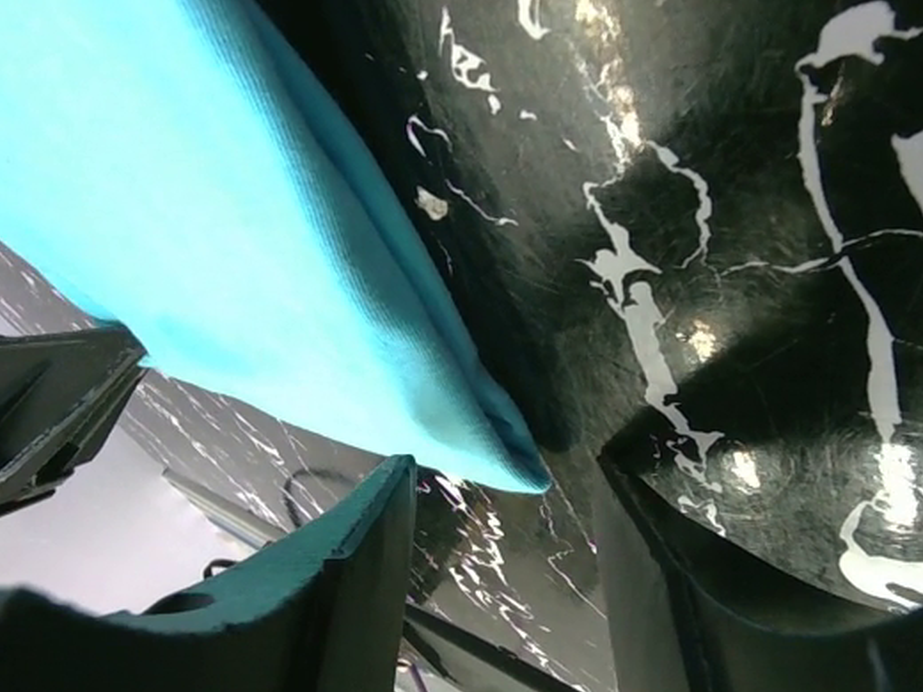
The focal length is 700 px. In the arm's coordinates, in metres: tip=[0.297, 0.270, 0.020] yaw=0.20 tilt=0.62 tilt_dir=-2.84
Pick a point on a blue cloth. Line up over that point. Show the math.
Blue cloth: at (135, 132)
Spot straight below the gripper: (511, 463)
Gap right in the image ≈ -0.089 m
Gap up in the image ≈ 0.052 m
Image right, in the arm's axes = (cos(yaw), sin(yaw)) = (cos(0.20), sin(0.20)) = (0.980, 0.199)
Image up, in the arm's axes = (-sin(yaw), cos(yaw)) = (-0.199, 0.980)
Move = gap right * image right + gap up * image up = -0.089 * (0.980, 0.199) + 0.052 * (-0.199, 0.980) = (-0.098, 0.033) m
New position = tip + move = (0.297, 0.270) + (-0.098, 0.033) = (0.199, 0.303) m
Length of the move = sqrt((-0.098)^2 + 0.033^2) = 0.103 m
Already lined up (within 0.02 m)? 0.103 >= 0.02, so no
